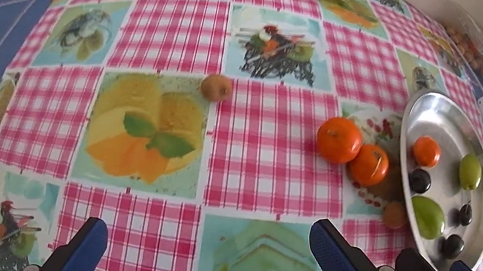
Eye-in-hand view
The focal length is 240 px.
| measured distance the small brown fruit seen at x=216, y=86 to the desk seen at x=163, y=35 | 0.11 metres |
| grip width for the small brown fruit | 0.03 metres |
